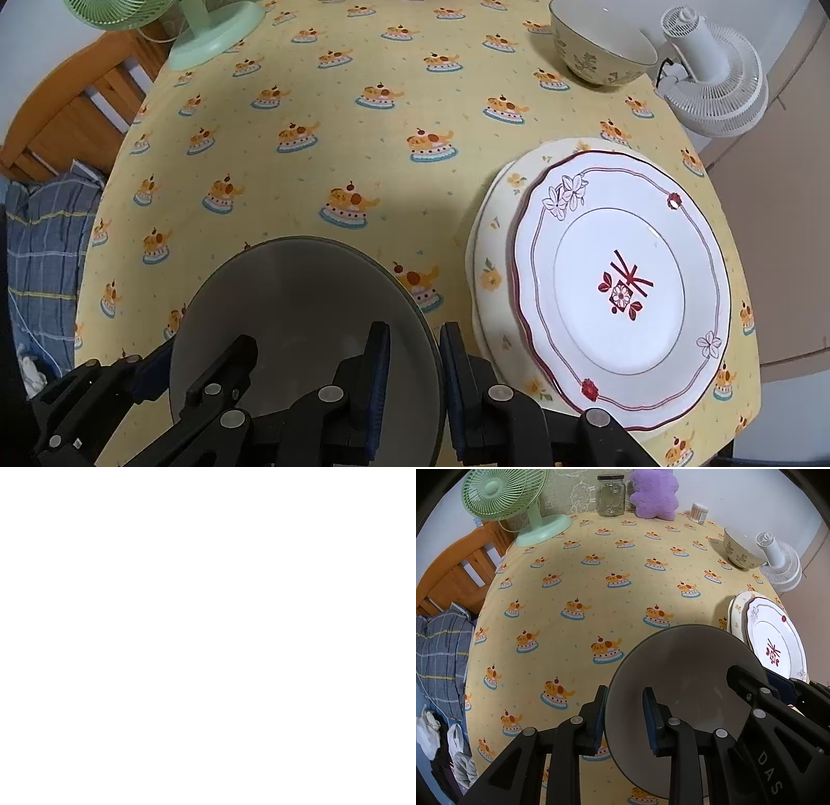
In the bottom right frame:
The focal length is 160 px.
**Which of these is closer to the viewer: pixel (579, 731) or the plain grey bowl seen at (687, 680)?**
pixel (579, 731)

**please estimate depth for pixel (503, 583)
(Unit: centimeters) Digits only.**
23.4

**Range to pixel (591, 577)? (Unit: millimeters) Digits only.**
236

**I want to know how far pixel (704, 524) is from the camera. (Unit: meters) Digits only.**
0.360

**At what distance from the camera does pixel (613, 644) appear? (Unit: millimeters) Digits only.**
195

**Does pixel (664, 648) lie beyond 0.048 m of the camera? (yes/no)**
Yes

